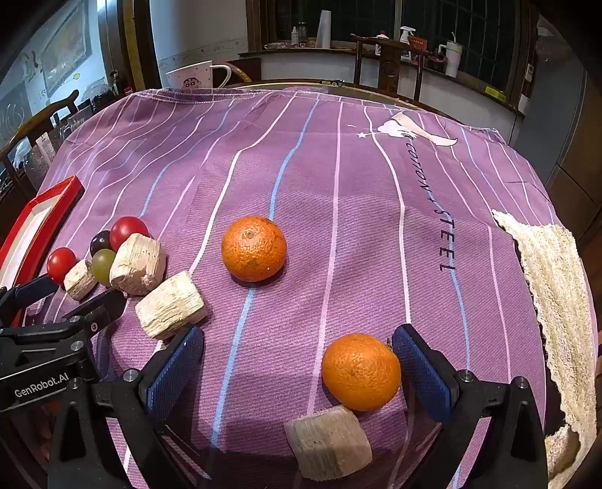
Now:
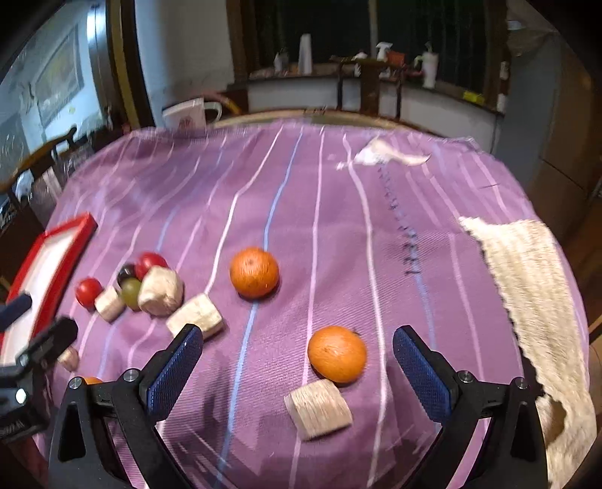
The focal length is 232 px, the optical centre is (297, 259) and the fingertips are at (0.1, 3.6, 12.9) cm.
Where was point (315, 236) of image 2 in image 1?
[335, 207]
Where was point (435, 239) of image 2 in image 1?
[472, 230]
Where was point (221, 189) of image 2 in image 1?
[221, 148]
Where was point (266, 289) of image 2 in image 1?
[268, 272]
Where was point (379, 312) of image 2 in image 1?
[410, 314]
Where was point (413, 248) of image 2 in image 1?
[449, 237]
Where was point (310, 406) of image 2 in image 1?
[322, 446]
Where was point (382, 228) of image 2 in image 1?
[416, 207]
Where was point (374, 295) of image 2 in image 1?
[405, 293]
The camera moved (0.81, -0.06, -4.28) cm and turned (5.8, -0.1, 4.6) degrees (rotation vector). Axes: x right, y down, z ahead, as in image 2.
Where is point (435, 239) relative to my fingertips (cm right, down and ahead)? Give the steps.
In image 1: (472, 230)
Lens distortion: too large to triangulate
Estimated depth ~ 18.9 cm
Right of the camera ~ 12.9 cm
Down from the camera ~ -1.9 cm
From the fingertips = (right, down, depth) - fingertips = (12.9, -1.9, 18.9) - (0.1, 3.6, 12.9) = (12.8, -5.5, 6.0) cm
Would closing now pinch that exact spot? no
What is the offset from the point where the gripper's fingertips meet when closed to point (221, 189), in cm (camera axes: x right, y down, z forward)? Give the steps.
In image 1: (221, 148)
Lens distortion: too large to triangulate
Estimated depth ~ 25.6 cm
Right of the camera ~ -9.1 cm
Down from the camera ~ -8.4 cm
From the fingertips = (right, down, depth) - fingertips = (-9.1, -8.4, 25.6) - (0.1, 3.6, 12.9) = (-9.2, -12.0, 12.7) cm
Would closing now pinch that exact spot? no
